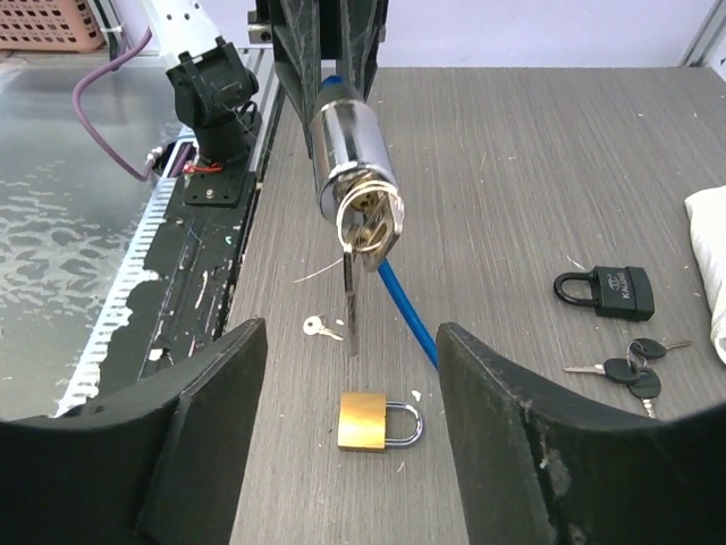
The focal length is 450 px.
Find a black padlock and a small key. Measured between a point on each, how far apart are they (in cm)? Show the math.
Black padlock: at (621, 290), depth ≈ 43.8 cm
Small key: at (313, 326), depth ≈ 45.1 cm
Difference in the image plane ≈ 30.7 cm
Depth difference = 45.1 - 43.8 = 1.3 cm
Straight-line distance = √(difference in the image plane² + depth difference²) = √(30.7² + 1.3²) = 30.7 cm
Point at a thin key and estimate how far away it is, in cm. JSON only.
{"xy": [649, 349], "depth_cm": 41.3}
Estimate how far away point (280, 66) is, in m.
0.249
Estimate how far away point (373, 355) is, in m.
0.431
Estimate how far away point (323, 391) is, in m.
0.410
